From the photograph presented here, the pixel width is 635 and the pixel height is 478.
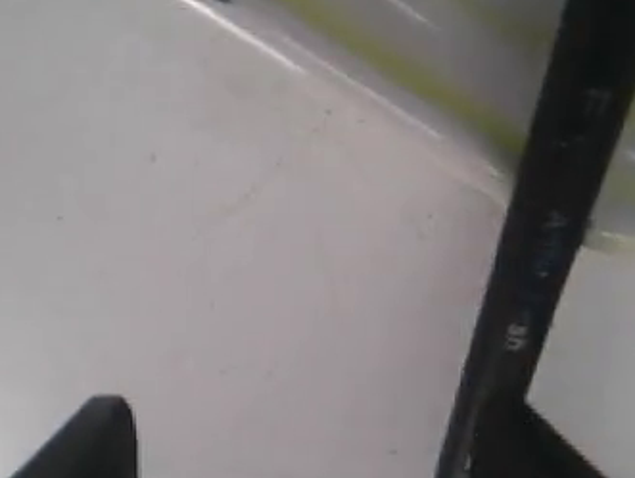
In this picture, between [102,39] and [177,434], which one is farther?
[177,434]

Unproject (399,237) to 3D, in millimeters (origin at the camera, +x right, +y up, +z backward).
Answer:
(15, 0, -168)

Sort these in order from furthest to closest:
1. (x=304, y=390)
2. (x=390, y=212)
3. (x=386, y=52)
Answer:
(x=304, y=390)
(x=390, y=212)
(x=386, y=52)

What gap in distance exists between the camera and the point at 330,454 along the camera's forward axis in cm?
20.1

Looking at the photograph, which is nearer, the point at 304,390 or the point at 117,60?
the point at 117,60

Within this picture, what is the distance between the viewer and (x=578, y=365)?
0.598ft

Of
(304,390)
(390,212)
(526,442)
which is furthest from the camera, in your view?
(304,390)

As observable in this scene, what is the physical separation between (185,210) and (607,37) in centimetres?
7.8

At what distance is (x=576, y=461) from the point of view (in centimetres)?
10.0

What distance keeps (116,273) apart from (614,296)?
0.09 meters

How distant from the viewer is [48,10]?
146 millimetres

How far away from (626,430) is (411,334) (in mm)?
49

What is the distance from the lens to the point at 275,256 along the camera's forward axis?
17.2 cm

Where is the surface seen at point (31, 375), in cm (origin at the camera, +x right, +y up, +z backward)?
(-5.9, -2.8, -19.4)

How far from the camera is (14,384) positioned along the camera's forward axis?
0.20 meters

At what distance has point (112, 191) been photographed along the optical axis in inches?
6.53

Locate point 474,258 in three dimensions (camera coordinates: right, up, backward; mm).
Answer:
(28, -3, -169)

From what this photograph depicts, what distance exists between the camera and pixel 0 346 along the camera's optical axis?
0.623ft

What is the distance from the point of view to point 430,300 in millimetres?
176

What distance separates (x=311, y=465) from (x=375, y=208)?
6.8 centimetres

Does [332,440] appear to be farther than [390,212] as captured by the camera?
Yes

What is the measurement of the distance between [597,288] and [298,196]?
0.185 feet
